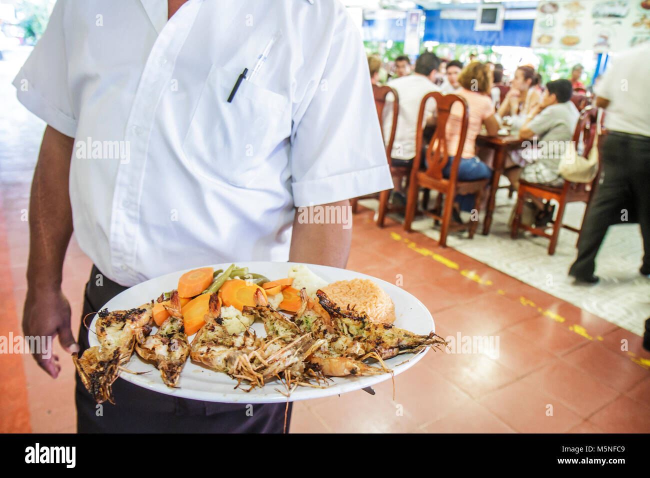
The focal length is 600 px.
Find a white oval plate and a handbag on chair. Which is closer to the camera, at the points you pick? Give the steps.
White oval plate: at (221, 382), depth ≈ 58.8 cm
Handbag on chair: at (580, 162), depth ≈ 233.5 cm
Compare the depths: 58.8 < 233.5
Closer to the camera: white oval plate
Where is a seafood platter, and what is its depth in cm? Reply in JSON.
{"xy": [255, 335], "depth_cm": 68.4}
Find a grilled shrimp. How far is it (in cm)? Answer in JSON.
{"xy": [377, 332], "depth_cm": 64.7}
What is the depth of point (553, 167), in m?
2.445
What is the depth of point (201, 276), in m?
0.733
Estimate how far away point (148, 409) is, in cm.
75.3
